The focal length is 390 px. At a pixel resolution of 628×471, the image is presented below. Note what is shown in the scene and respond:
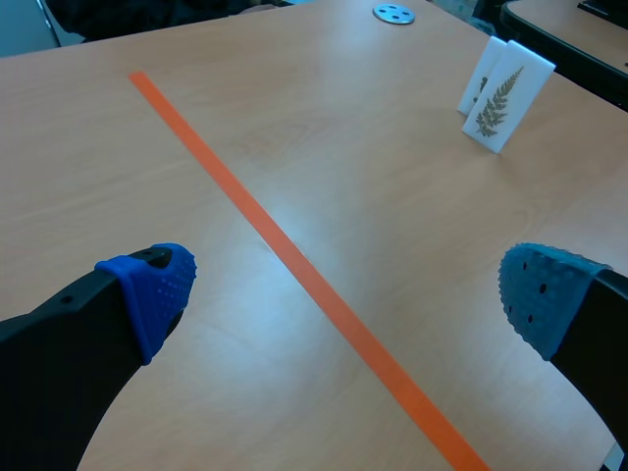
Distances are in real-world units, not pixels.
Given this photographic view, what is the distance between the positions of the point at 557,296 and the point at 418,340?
0.741ft

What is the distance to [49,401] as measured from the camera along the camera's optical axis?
0.066 metres

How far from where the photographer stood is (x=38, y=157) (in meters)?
0.362

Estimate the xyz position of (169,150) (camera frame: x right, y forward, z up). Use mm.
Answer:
(-149, 388, 93)

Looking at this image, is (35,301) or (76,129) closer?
(35,301)

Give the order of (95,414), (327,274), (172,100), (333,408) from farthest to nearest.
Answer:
1. (172,100)
2. (327,274)
3. (333,408)
4. (95,414)

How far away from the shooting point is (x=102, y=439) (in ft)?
0.783

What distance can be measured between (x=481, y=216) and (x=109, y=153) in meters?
0.377

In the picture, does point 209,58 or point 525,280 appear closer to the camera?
point 525,280

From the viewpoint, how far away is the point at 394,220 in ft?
1.229

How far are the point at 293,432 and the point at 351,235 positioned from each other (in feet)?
0.567

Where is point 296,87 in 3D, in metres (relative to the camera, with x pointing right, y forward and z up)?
(-0.026, 0.478, 0.193)

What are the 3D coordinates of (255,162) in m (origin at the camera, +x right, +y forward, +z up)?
(-0.063, 0.394, 0.082)

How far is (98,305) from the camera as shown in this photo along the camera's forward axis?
7.7cm

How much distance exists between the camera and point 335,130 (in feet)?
1.444

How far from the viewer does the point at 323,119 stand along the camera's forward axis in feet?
1.477

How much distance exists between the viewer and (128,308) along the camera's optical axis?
3.36 inches

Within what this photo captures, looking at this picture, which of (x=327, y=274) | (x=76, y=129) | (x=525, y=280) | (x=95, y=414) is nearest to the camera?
(x=95, y=414)

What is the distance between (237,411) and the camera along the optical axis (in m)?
0.258

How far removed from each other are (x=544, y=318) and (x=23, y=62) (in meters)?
0.572

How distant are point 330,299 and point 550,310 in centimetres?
23.0

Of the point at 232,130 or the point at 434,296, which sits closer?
the point at 434,296

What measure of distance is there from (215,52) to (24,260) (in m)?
0.344
